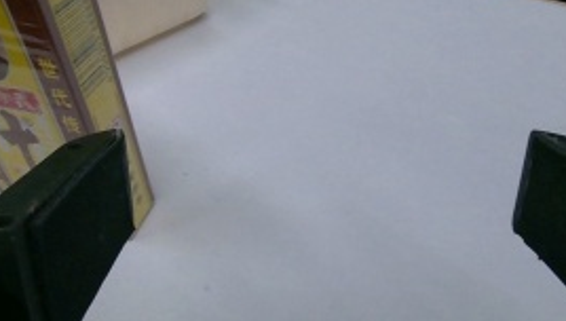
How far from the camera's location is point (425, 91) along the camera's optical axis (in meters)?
0.277

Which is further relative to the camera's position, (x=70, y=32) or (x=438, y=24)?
(x=438, y=24)

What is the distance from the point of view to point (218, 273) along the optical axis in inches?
7.40

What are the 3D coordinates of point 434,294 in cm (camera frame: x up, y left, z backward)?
(-5.3, -5.9, -18.3)

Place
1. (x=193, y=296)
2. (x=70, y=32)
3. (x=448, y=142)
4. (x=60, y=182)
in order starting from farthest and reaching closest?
(x=448, y=142) > (x=193, y=296) > (x=70, y=32) > (x=60, y=182)

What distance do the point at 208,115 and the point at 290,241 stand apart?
0.096 meters

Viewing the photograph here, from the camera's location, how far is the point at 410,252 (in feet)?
0.645

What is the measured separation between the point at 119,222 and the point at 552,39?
34.0 centimetres

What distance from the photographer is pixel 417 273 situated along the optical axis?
0.190 metres

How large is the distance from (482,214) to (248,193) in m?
0.108

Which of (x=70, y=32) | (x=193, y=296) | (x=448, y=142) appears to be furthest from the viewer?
(x=448, y=142)

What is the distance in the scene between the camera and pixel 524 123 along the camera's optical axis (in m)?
0.257

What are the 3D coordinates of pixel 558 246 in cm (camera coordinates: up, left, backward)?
(-1.6, -5.1, -8.6)

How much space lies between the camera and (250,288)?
184 mm

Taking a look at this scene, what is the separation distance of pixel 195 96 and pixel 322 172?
0.093 metres

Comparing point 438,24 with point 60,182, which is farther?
point 438,24

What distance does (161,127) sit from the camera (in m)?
0.250

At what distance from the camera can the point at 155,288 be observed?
0.183 m

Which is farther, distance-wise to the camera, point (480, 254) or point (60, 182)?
point (480, 254)

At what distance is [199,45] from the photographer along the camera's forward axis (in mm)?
310

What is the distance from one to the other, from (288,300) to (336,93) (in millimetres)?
137

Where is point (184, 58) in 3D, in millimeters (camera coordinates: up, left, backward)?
(68, 65, -299)

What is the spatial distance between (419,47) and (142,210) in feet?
0.710
